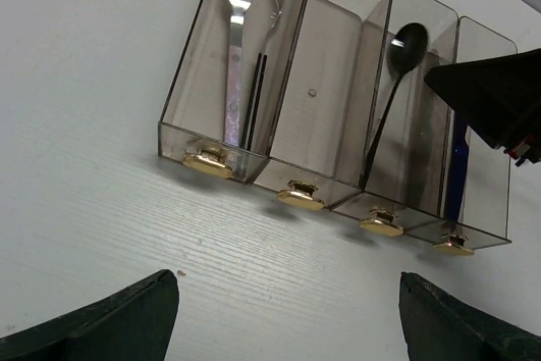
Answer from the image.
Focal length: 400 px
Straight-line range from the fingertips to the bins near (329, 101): 29.4 cm.
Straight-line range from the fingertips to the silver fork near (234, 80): 26.1 cm.
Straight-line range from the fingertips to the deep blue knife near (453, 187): 33.9 cm.
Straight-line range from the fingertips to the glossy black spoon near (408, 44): 36.4 cm.
